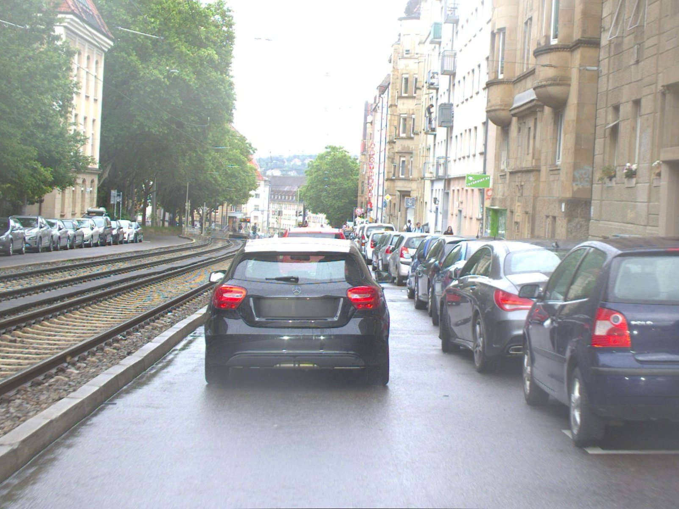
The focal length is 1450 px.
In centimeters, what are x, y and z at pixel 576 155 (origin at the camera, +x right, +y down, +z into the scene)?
(650, -269, 3981)

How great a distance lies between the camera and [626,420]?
31.9 feet

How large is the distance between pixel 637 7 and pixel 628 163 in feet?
11.7

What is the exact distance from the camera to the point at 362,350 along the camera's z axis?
13.1m

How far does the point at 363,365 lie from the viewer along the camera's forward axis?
1316cm

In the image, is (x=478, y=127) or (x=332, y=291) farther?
(x=478, y=127)

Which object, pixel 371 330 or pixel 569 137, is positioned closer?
pixel 371 330

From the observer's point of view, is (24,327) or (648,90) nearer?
(24,327)

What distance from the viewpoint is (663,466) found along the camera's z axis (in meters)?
9.52

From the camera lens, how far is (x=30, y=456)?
9001mm

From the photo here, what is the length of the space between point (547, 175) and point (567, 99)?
14.5ft

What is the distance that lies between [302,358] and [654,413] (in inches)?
169

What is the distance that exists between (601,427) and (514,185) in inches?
1730

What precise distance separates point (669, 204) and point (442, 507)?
21109mm

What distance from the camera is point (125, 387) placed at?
42.6ft

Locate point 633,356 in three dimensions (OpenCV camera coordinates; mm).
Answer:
(1957, 674, 9658)

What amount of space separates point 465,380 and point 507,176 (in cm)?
4159

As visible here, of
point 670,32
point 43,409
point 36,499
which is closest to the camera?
point 36,499

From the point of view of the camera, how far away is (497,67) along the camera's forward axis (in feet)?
204

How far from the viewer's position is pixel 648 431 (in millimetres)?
9504

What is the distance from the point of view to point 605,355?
9.75m

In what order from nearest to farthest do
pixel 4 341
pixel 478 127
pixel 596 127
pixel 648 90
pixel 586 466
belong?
pixel 586 466 < pixel 4 341 < pixel 648 90 < pixel 596 127 < pixel 478 127

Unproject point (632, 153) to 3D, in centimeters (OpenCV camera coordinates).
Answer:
(649, -222, 3209)
